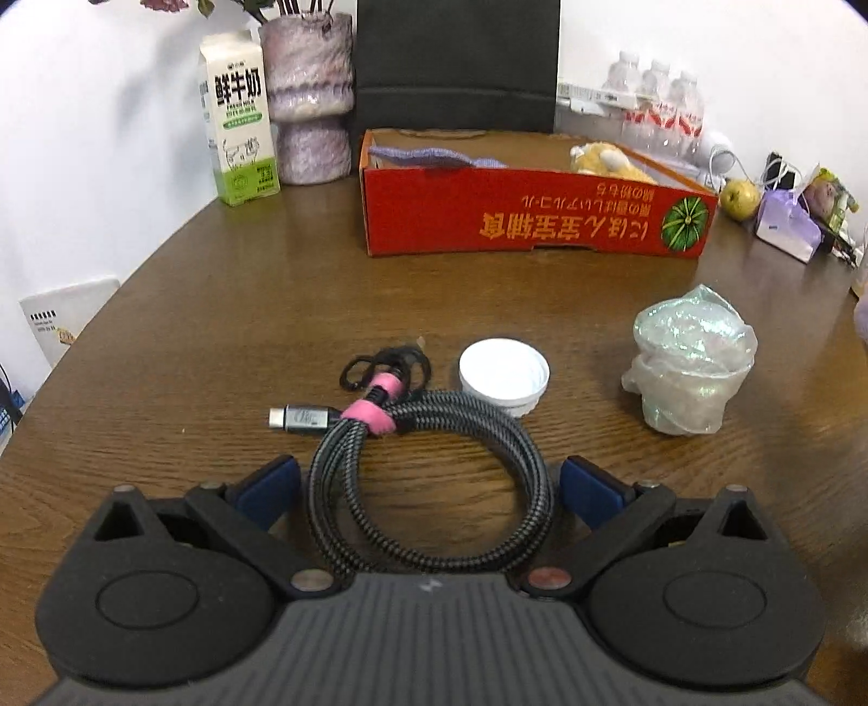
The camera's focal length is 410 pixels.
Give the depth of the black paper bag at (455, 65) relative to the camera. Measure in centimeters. 40.8 centimeters.
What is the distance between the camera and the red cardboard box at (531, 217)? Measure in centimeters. 29.9 centimeters.
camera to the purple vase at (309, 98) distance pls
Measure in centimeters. 41.0 centimeters.
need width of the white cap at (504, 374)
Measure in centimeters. 4.3 centimeters.
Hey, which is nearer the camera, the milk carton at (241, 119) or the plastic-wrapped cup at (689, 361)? The plastic-wrapped cup.
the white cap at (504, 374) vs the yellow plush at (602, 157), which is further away The yellow plush.
